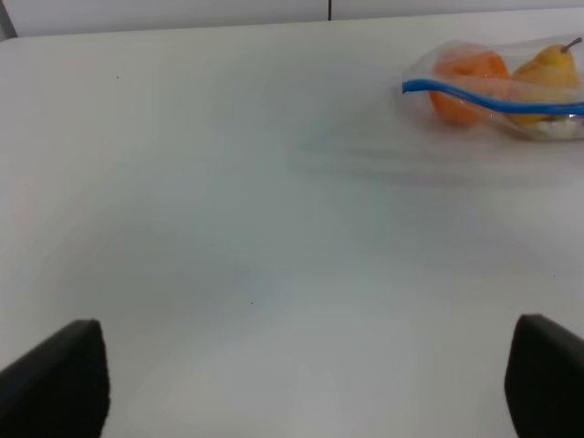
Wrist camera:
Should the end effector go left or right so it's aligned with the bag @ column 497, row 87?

right

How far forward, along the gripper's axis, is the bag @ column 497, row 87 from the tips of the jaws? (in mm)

341 millimeters

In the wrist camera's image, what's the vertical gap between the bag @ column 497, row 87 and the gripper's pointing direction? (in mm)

2 millimeters up

